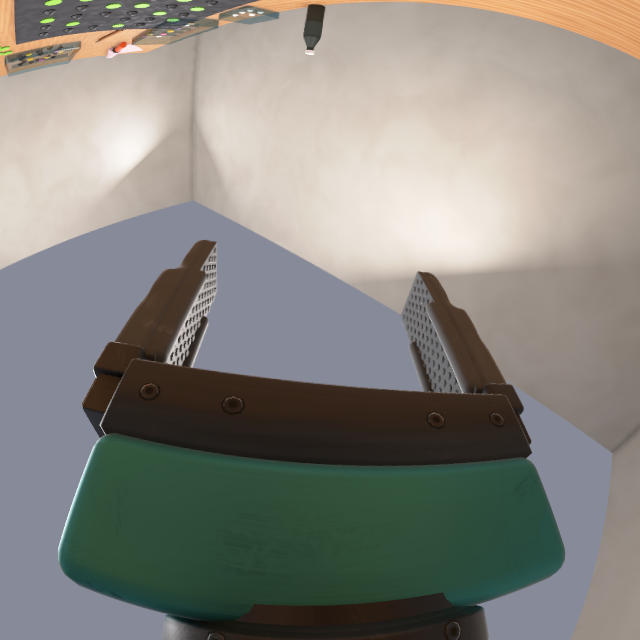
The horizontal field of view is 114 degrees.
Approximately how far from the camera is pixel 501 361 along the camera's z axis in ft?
5.608

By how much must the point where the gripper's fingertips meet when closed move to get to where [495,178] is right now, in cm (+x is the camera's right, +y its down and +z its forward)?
(87.4, -68.4, 117.9)

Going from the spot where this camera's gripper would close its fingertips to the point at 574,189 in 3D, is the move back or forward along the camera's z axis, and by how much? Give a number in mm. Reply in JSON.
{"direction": "forward", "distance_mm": 924}

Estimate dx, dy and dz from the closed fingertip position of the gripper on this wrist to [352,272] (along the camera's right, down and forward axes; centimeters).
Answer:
(23.0, -31.4, 208.6)

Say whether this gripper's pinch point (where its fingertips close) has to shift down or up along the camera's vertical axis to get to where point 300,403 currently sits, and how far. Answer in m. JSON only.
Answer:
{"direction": "down", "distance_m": 0.036}

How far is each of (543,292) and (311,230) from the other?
5.345 feet

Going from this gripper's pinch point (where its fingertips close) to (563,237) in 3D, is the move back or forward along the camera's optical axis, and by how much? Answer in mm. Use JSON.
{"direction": "forward", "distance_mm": 1057}

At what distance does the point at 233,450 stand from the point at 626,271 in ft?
5.833

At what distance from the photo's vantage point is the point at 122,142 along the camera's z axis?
232.9cm

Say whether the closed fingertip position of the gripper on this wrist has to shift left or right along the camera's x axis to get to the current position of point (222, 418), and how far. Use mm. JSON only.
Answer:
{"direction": "left", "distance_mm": 16}

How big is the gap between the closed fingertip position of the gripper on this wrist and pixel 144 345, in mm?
90

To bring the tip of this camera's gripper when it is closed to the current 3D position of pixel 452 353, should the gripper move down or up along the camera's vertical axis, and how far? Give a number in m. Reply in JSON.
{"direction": "down", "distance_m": 0.031}

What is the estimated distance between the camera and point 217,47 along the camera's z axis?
2.092m

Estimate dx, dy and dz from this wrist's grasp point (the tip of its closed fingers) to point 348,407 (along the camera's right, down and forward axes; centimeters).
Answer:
(0.8, 3.7, -8.7)

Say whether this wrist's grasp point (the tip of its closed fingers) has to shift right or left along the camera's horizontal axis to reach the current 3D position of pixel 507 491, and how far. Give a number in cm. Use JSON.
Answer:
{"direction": "right", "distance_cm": 4.0}

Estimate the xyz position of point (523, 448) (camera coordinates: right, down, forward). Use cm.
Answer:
(4.8, 3.0, 6.1)

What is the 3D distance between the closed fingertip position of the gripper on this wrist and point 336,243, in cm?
214.0

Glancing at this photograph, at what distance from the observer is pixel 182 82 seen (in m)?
2.395

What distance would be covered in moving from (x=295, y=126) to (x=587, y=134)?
1.830 meters

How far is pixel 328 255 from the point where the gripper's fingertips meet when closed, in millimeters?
2220
